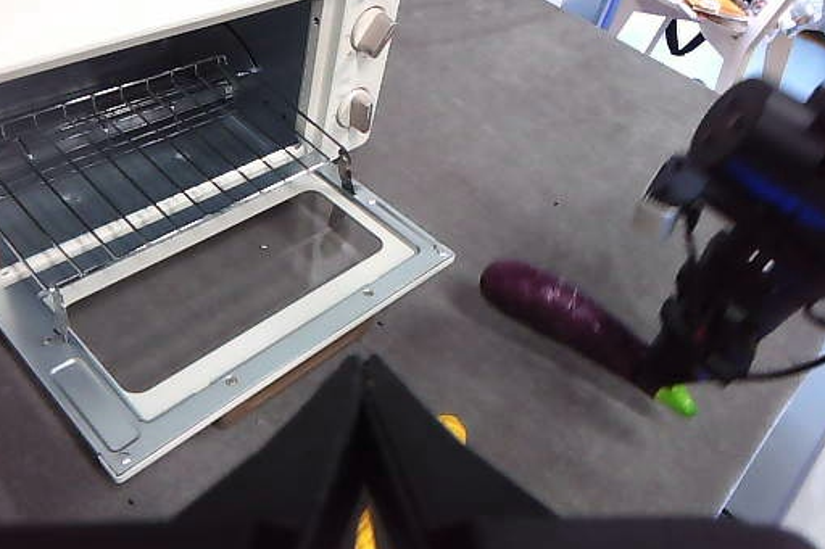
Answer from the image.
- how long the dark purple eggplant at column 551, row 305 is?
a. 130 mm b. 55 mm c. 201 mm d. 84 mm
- a
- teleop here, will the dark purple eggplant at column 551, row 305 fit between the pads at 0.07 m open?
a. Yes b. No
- a
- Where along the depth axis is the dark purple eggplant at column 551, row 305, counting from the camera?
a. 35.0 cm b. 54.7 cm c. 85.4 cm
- b
